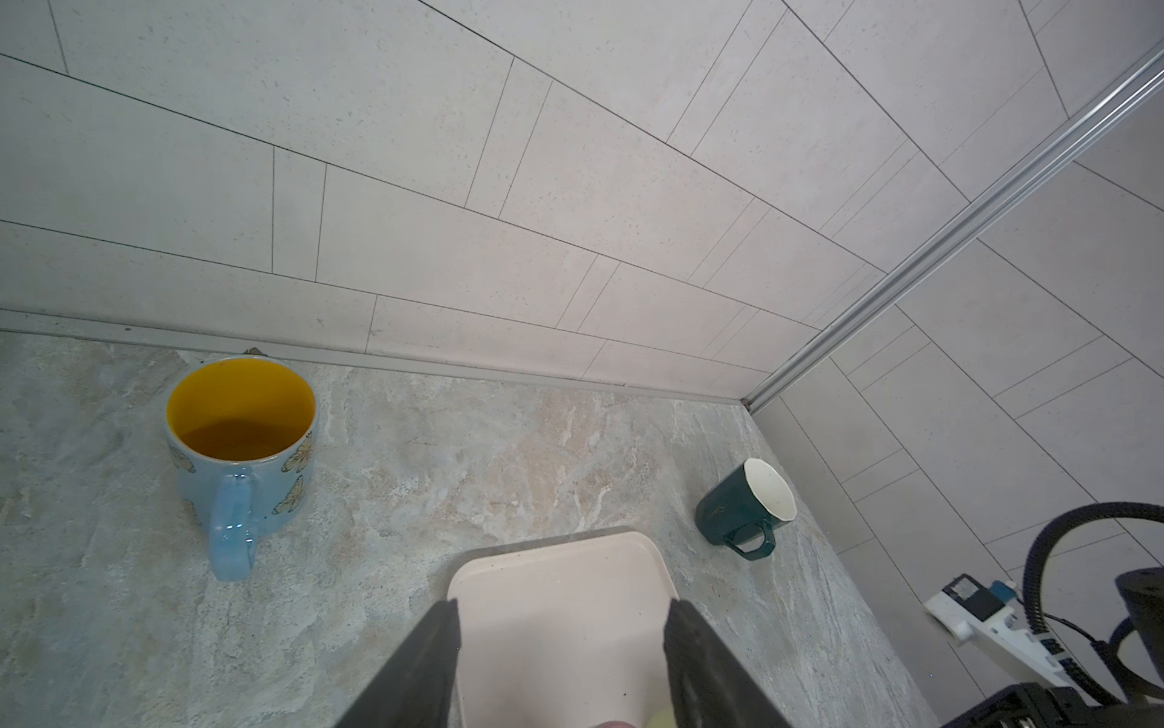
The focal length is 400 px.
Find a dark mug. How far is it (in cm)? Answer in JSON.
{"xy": [749, 504], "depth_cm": 50.9}
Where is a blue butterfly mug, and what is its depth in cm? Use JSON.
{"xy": [240, 407], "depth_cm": 31.4}
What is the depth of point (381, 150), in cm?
35.8
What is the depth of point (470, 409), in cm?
51.5
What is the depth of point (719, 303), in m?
0.657
